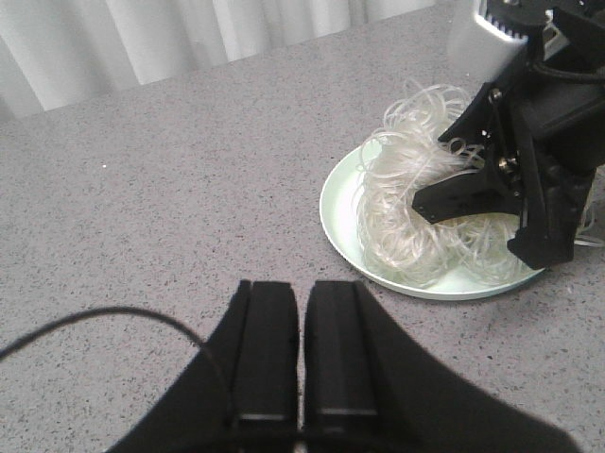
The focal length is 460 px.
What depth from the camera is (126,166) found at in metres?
0.49

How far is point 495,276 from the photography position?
0.30 metres

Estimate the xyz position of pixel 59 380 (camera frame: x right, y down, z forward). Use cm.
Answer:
(-16.3, 11.7, 31.3)

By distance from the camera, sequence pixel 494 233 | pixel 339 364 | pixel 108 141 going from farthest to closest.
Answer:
pixel 108 141
pixel 494 233
pixel 339 364

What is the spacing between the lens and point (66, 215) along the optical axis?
17.57 inches

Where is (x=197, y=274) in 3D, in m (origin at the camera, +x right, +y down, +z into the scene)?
(-0.083, 0.054, 0.362)

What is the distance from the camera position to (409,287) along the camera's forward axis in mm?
292

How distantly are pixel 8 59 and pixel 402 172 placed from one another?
0.54 m

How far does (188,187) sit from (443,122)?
0.25m

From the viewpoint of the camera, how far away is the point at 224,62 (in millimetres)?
643

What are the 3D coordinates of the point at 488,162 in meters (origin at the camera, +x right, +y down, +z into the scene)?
(0.101, -0.023, 0.253)

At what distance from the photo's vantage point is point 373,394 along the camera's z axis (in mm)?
79

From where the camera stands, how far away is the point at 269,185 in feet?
1.40

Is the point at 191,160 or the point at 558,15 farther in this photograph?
the point at 191,160

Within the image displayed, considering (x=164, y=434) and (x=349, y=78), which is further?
(x=349, y=78)

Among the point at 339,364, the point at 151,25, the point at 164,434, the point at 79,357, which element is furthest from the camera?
the point at 151,25

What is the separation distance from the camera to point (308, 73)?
1.889 ft

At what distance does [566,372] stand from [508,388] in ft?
0.11

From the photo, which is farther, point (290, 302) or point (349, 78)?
point (349, 78)

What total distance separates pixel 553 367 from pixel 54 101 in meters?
0.64

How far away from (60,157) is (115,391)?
1.071 feet

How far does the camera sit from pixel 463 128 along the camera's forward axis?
0.923 feet

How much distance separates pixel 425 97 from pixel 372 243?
0.11 meters
